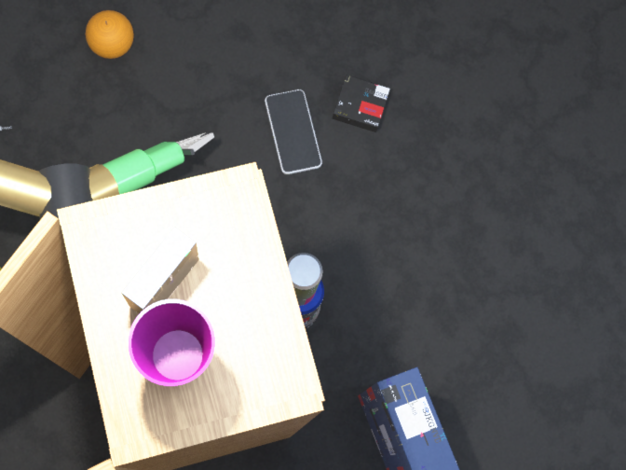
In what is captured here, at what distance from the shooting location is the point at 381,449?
4.963 ft

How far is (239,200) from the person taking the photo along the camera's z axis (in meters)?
0.988

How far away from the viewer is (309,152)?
1.648 m

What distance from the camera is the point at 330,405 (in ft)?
5.081

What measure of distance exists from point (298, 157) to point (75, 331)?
525mm

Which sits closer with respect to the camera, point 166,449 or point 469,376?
point 166,449

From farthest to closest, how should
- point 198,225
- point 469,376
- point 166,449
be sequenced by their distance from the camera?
point 469,376 → point 198,225 → point 166,449

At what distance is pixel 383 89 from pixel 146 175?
487 mm

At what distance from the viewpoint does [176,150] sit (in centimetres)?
143.7

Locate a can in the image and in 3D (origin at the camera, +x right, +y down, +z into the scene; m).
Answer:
(305, 276), at (-0.011, 0.058, 1.314)

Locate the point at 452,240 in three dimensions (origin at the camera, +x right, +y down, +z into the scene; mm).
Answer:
(241, 9, 1637)

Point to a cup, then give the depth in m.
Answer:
(171, 342), 0.941 m

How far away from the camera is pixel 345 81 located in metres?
1.667

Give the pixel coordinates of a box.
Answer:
(162, 271)

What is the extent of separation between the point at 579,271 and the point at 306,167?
506mm

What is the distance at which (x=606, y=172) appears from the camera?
5.548 feet

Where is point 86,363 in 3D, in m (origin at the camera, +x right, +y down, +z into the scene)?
(-0.363, 0.205, 1.498)

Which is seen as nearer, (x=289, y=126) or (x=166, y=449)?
(x=166, y=449)

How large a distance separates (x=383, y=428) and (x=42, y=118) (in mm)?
789

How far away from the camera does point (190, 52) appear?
1687 mm
